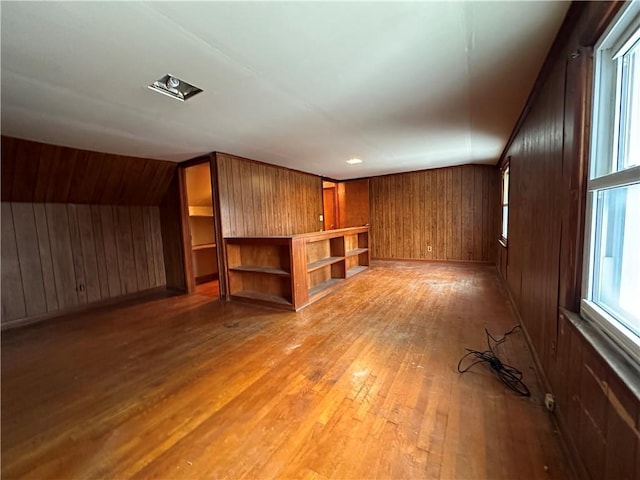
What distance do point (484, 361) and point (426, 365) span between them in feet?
1.53

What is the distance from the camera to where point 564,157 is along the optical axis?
145 cm

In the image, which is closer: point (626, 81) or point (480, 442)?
point (626, 81)

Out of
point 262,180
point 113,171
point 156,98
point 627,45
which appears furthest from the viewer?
point 262,180

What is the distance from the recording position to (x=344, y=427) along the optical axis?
1485mm

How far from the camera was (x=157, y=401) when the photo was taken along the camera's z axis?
1782mm

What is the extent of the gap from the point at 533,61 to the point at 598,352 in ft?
6.26

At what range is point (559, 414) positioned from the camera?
55.9 inches

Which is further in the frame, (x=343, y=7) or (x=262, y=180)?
(x=262, y=180)

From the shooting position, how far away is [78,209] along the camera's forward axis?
393 cm

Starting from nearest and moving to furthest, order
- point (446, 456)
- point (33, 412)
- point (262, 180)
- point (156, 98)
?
point (446, 456) → point (33, 412) → point (156, 98) → point (262, 180)

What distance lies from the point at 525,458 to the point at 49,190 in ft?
17.6

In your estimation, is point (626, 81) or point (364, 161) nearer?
point (626, 81)

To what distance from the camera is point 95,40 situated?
148 centimetres

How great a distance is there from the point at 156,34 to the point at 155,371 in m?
2.35

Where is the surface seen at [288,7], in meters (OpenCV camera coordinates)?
(-0.16, -1.16, 1.31)

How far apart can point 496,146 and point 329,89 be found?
3.39m

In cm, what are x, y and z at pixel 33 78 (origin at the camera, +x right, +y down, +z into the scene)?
(-197, -111, 181)

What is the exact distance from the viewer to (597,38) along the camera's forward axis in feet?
3.85

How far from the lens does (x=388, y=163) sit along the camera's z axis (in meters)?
5.38

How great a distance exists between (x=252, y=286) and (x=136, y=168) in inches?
99.6

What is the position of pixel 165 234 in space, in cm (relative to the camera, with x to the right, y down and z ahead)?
(-285, -10, 488)

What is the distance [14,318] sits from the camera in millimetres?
3326
